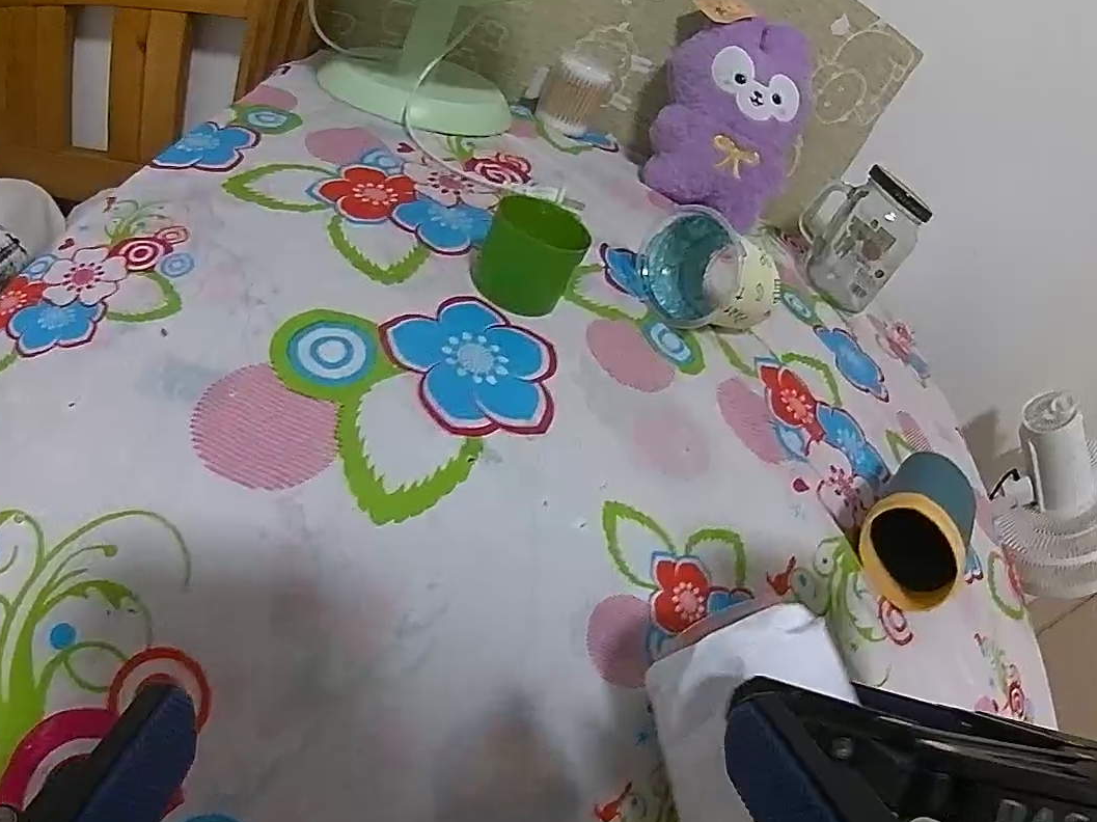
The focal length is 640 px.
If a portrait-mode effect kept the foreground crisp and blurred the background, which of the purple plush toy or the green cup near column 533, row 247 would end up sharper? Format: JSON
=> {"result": "the green cup"}
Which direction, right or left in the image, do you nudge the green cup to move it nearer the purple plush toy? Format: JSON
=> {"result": "right"}
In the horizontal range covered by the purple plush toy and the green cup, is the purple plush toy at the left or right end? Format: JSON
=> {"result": "right"}
